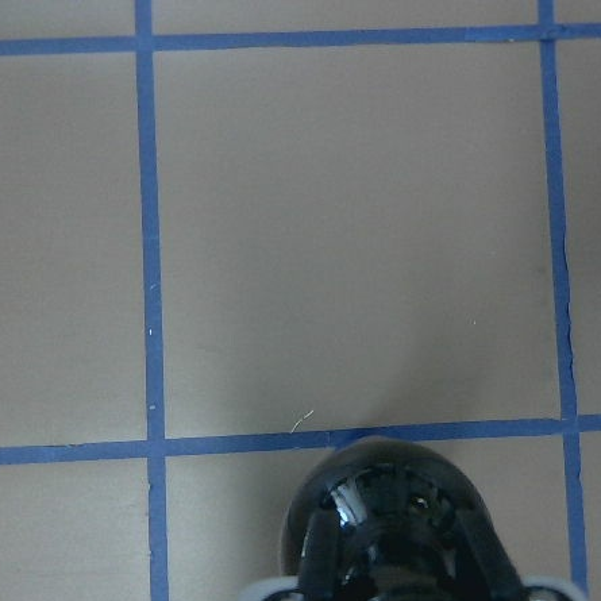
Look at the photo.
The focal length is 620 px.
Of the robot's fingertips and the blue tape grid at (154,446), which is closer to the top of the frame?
the blue tape grid at (154,446)
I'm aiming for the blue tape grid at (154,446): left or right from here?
left
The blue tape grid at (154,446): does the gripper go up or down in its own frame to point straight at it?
down
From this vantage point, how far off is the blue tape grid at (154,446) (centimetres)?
about 36.1 cm
